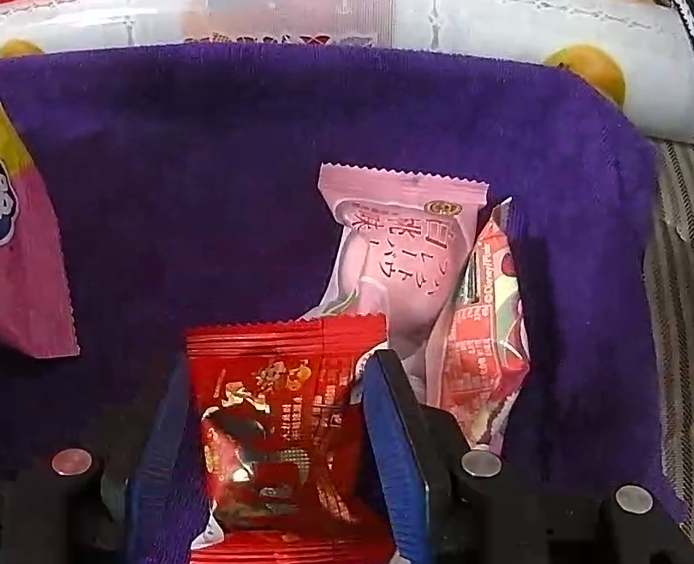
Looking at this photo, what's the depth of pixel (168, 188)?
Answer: 0.189 m
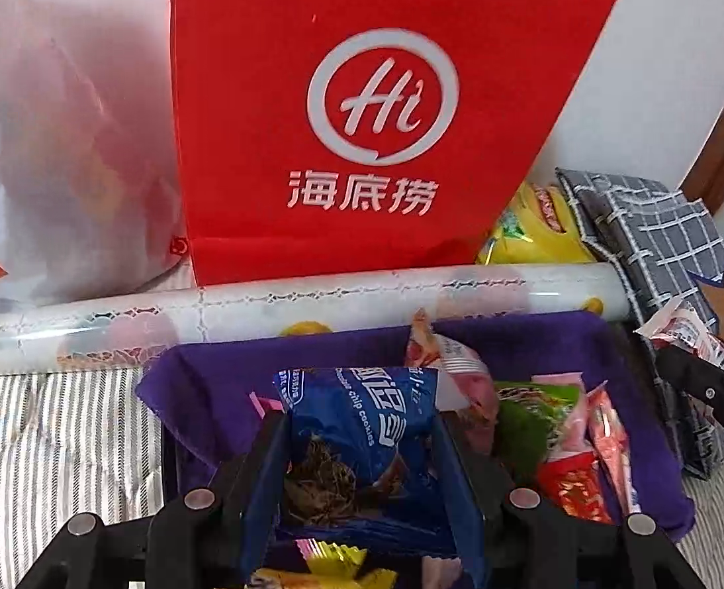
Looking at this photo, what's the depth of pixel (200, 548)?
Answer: 0.061 m
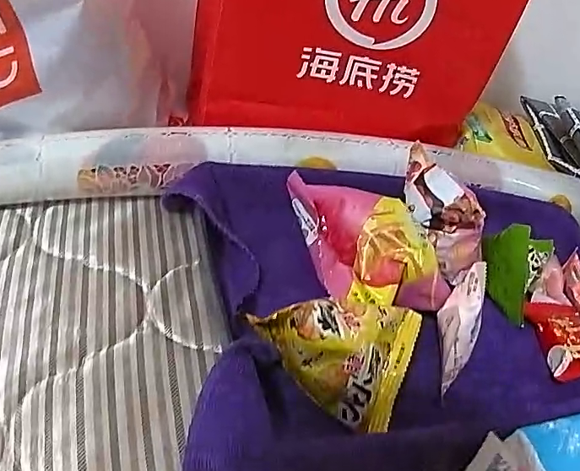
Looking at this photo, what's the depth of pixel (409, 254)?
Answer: 0.279 m
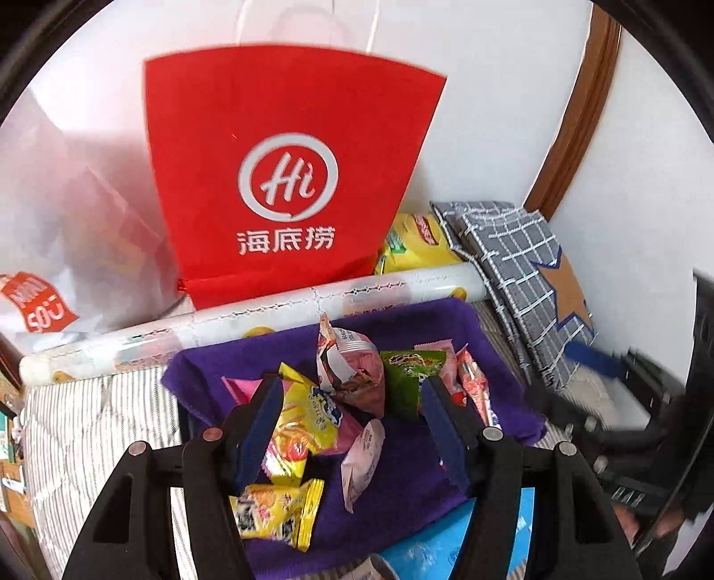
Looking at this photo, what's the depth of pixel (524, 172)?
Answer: 0.447 m
